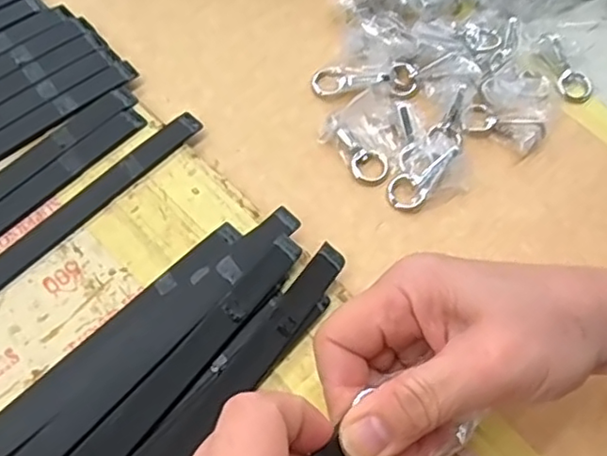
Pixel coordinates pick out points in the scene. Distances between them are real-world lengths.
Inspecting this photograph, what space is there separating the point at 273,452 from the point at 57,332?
6.34 inches

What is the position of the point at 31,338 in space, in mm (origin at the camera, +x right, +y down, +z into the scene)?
(-133, 54, 312)

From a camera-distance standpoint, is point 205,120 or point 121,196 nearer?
point 121,196

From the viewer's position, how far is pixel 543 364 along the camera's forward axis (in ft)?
0.758

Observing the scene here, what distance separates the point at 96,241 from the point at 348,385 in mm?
163

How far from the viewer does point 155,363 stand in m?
0.296

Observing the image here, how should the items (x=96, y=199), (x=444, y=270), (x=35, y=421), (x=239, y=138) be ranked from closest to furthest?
1. (x=444, y=270)
2. (x=35, y=421)
3. (x=96, y=199)
4. (x=239, y=138)

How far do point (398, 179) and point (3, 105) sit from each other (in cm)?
23.6

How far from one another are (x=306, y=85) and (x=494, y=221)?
14.5cm

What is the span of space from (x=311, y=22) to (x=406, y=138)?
116 millimetres

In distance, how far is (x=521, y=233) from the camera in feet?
1.190

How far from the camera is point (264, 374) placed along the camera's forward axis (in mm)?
305

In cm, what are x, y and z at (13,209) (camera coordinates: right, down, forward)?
(-15.6, -1.0, 34.3)

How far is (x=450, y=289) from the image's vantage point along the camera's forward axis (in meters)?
0.247

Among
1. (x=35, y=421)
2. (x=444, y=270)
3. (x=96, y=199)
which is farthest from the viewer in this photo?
(x=96, y=199)

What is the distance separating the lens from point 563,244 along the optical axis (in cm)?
36.2

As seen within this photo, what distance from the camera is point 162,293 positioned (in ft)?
1.058

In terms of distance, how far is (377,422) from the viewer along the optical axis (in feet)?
0.770

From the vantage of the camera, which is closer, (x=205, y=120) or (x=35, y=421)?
(x=35, y=421)

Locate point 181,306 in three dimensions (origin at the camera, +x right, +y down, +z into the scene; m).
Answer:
(-0.060, 0.039, 0.314)

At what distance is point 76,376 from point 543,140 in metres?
0.294

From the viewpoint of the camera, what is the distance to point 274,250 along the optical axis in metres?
0.326

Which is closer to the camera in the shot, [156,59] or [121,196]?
[121,196]
